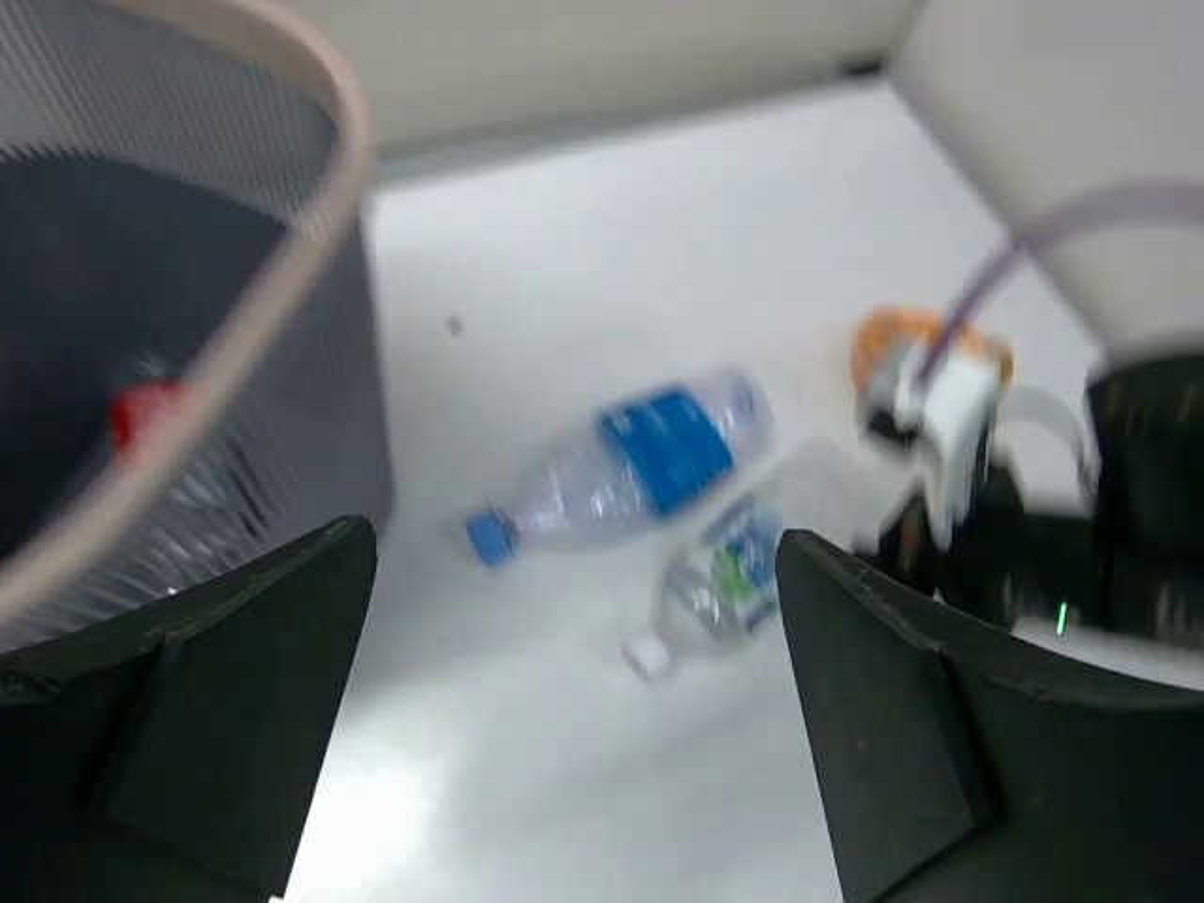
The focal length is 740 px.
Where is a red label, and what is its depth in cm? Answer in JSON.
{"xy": [147, 403], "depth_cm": 43.9}
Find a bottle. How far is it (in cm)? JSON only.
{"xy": [616, 475], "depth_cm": 48.6}
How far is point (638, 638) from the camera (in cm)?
43.8
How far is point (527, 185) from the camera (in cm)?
63.4
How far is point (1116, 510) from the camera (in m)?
0.269
